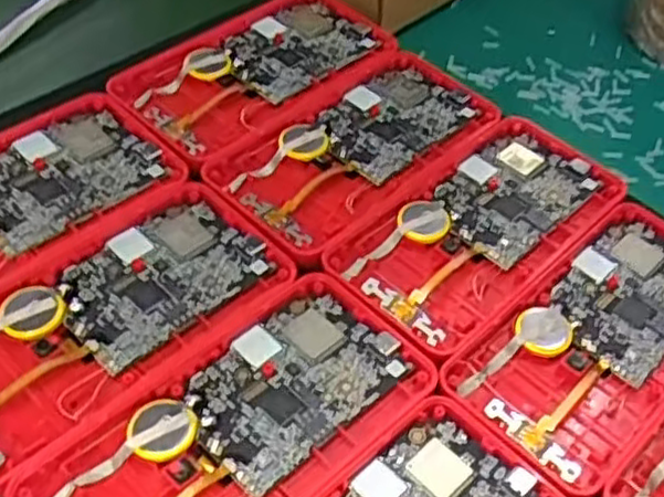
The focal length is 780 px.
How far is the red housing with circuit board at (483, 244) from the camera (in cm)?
30.1
